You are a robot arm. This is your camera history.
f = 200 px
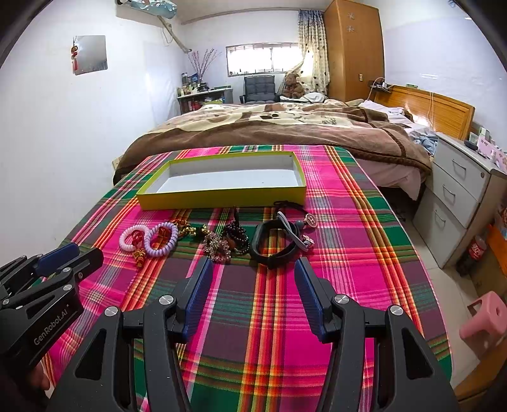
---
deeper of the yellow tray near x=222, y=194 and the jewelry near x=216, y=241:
the yellow tray
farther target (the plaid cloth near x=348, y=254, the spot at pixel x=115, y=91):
the spot at pixel x=115, y=91
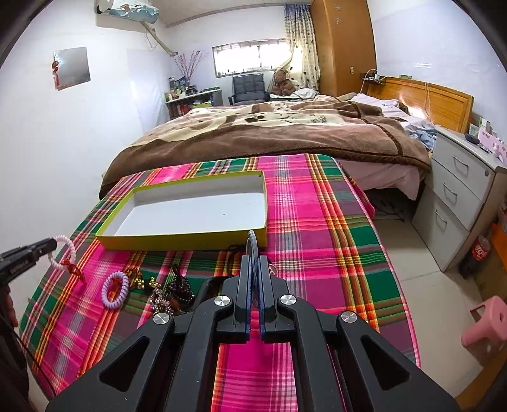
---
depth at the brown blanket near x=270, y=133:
83 cm
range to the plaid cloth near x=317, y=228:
25 cm
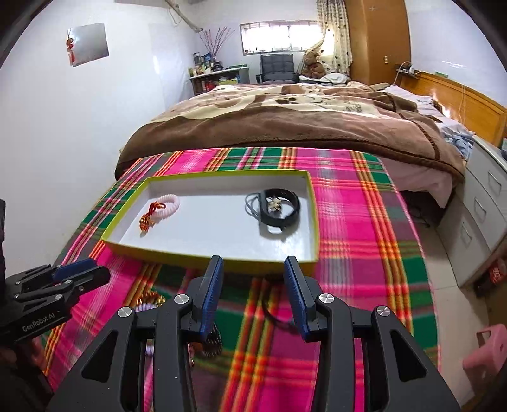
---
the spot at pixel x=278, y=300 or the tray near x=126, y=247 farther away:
the tray near x=126, y=247
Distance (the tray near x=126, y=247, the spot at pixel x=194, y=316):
18 cm
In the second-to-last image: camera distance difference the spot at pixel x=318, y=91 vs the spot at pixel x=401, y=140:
166 cm
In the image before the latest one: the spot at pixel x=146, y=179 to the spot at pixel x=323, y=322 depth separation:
40 cm
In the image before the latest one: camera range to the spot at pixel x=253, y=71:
237 cm
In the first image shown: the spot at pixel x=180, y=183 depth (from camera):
38 cm
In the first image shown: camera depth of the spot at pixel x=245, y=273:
20 cm
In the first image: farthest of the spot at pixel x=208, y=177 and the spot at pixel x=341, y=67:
the spot at pixel x=341, y=67
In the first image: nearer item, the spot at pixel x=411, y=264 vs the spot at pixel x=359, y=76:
the spot at pixel x=411, y=264
